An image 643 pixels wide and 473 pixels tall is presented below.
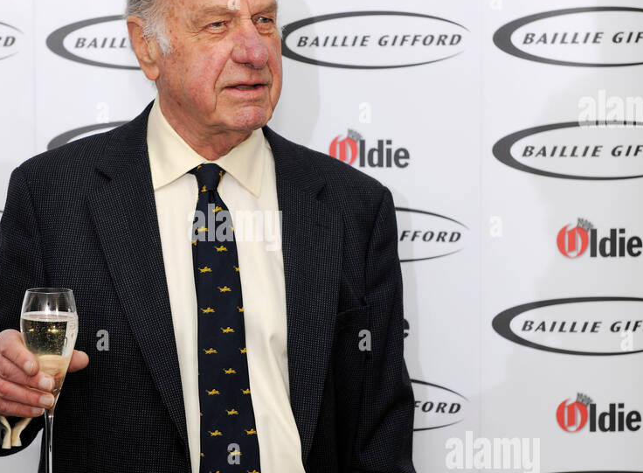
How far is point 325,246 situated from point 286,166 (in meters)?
0.26

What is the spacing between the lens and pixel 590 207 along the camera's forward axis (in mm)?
3245

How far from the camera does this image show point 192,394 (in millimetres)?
2353

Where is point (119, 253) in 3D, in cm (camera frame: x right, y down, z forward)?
(-48, 4, 237)

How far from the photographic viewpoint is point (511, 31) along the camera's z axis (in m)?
3.22

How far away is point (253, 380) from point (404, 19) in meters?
1.36

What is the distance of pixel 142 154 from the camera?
2527 millimetres

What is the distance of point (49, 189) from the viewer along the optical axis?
8.02 ft

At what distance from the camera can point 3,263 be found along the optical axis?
2.39m

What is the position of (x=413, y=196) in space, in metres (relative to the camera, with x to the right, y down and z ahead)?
(0.29, -0.13, 3.21)

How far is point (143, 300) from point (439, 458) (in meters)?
1.30

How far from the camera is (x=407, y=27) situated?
10.5 feet

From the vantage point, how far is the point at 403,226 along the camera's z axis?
3.20m

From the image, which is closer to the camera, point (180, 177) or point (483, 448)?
point (180, 177)

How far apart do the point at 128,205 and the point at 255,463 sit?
27.2 inches

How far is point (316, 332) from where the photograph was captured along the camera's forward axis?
7.93 feet

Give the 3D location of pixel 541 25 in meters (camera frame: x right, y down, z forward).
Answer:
(0.68, -0.65, 3.23)

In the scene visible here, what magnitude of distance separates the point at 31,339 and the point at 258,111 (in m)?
0.83

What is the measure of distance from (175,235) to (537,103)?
1358 millimetres

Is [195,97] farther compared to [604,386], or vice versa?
[604,386]

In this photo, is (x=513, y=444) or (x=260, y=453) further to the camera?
(x=513, y=444)
